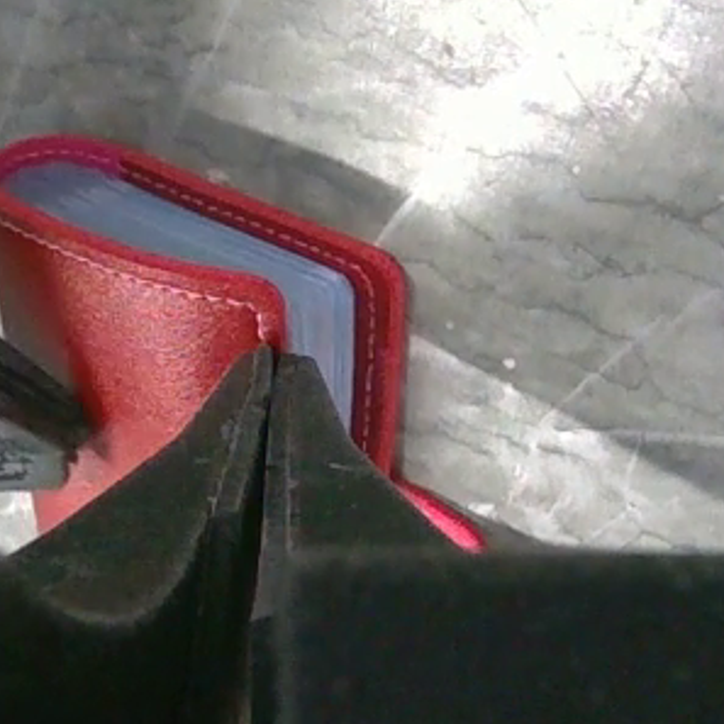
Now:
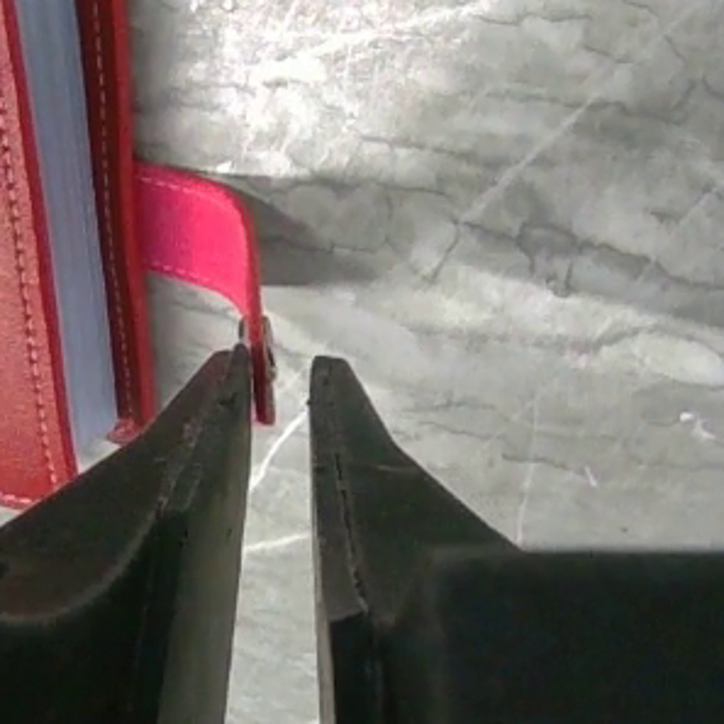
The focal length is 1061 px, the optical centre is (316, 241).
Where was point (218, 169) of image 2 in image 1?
[478, 509]
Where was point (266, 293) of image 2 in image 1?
hidden
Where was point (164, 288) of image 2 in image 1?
hidden
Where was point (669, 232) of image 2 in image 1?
out of view
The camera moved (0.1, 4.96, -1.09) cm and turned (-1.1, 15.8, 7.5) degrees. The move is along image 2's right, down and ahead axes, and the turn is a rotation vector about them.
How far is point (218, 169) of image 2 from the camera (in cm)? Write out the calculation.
In image 1: (478, 509)
Lens distortion: small
With the camera's turn undone = (478, 509) rotated by (1.1, -15.8, -7.5) degrees = (216, 481)
Parallax in y = 481 − 169 = 312 px
Pixels from centre = 481 − 241 = 240 px
Depth = (focal length × move down − pixels from centre × move ahead) ÷ parallax = (1061 × 4.96 − 240 × (-1.09)) ÷ 312 = (5262.56 − (-261.6)) ÷ 312 = 5524.16 ÷ 312 = 17.7 cm
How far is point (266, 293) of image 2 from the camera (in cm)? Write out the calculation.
In image 1: hidden, so can't triangulate
Depth ≈ 18.7 cm
